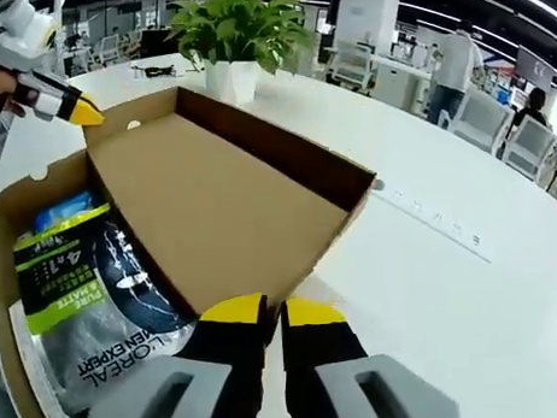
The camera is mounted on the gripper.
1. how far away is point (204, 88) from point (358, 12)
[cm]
As the crow flies, point (358, 12) to point (204, 88) is 526 cm.
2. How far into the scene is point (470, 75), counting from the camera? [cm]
From the lens, point (470, 75) is about 160 cm away.
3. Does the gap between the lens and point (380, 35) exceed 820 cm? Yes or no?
No.
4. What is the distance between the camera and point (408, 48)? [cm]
The camera sees point (408, 48) at a depth of 411 cm.
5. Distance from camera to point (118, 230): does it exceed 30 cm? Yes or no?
No.
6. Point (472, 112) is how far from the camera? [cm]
Point (472, 112) is at a depth of 140 cm.
